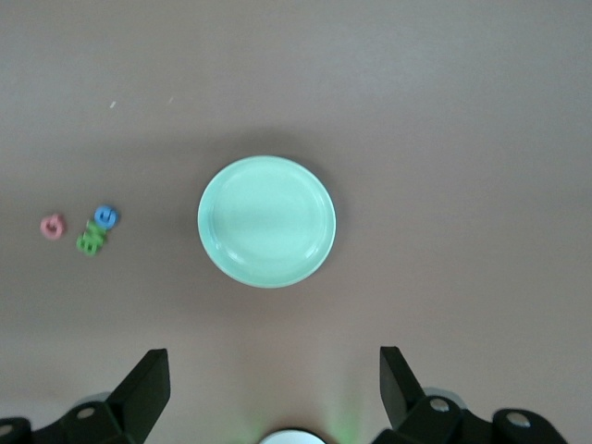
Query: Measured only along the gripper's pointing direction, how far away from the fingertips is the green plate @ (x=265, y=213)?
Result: 37.3 centimeters
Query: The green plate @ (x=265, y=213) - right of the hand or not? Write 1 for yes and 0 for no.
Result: 0
